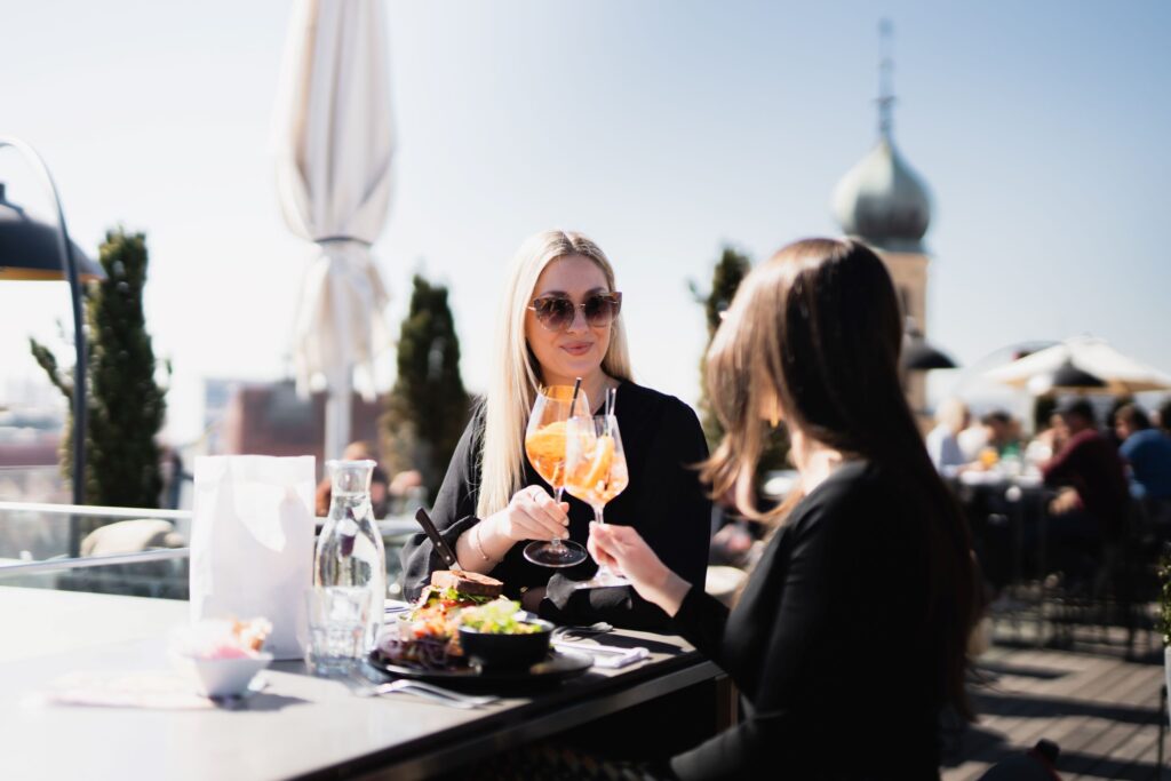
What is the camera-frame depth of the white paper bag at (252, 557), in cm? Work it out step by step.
Opposite edges: (286, 456), (275, 659)
True size across the line of sight ~ 33.8 cm
Apparent size = sqrt((286 - 275)**2 + (659 - 456)**2) = 203 px
Focal length ~ 1070 px
Depth = focal length * true size / apparent size = 1070 * 33.8 / 203 = 178.2 cm
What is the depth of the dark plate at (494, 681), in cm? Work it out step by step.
Opposite edges: (370, 665), (593, 665)
True size across the line of sight ~ 34.2 cm
Apparent size = 593 - 370 = 223 px
Depth = focal length * true size / apparent size = 1070 * 34.2 / 223 = 164.1 cm
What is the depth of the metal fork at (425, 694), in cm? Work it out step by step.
Opposite edges: (358, 687), (490, 704)
True size across the line of sight ~ 19.9 cm
Apparent size = sqrt((490 - 358)**2 + (704 - 687)**2) = 133 px
Depth = focal length * true size / apparent size = 1070 * 19.9 / 133 = 160.1 cm
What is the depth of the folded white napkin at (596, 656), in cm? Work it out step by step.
Opposite edges: (554, 650), (649, 654)
True size across the line of sight ~ 16.9 cm
Apparent size = sqrt((649 - 554)**2 + (654 - 650)**2) = 95 px
Depth = focal length * true size / apparent size = 1070 * 16.9 / 95 = 190.3 cm
